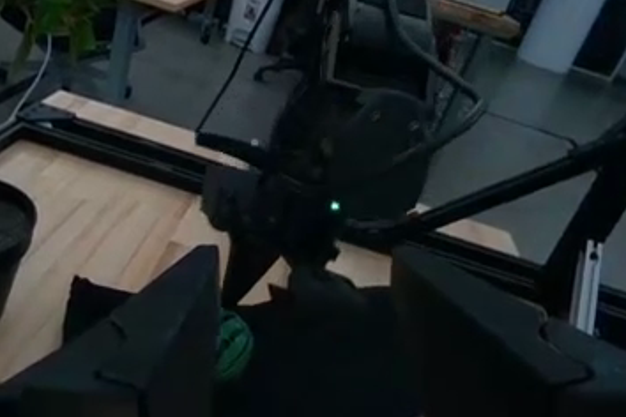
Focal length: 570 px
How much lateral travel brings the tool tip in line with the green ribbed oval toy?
left 28 mm
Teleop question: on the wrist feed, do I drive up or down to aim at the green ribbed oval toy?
down
